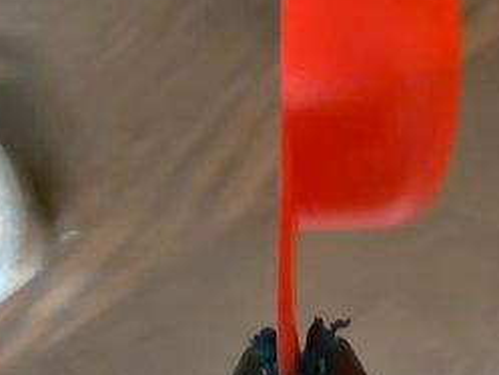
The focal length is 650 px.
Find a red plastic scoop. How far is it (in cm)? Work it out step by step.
Pixel: (371, 31)
Opposite edges: (282, 146), (452, 147)
Apparent size = sqrt((452 - 282)**2 + (147 - 146)**2) = 170 px
Physical size ~ 2.9 cm
Depth = focal length * physical size / apparent size = 650 * 2.9 / 170 = 11.1 cm
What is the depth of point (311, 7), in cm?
10.3
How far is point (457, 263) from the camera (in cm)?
31.5
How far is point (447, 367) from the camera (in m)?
0.306
